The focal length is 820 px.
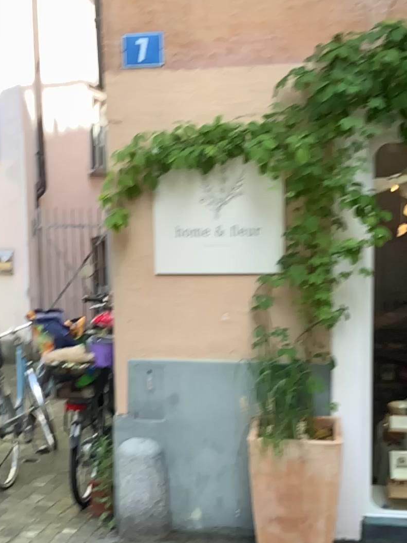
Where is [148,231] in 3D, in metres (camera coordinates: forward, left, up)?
(4.15, 0.28, 0.20)

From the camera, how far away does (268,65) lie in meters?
4.00

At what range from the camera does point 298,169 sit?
396cm

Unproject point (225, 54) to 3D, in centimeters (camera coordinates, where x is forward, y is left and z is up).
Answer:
(402, -11, 104)

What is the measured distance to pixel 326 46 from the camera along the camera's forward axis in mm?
3856

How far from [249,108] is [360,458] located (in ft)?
6.03

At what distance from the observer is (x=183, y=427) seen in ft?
13.9

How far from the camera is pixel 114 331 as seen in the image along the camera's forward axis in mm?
4286

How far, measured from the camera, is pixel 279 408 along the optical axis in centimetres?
373

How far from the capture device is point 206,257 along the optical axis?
13.5 ft

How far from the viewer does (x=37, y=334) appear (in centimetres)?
457

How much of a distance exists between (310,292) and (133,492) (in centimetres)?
137

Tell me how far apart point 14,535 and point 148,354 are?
1.17m

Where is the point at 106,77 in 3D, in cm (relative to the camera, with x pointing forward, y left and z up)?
(412, 48, 97)

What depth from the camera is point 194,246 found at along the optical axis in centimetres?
413
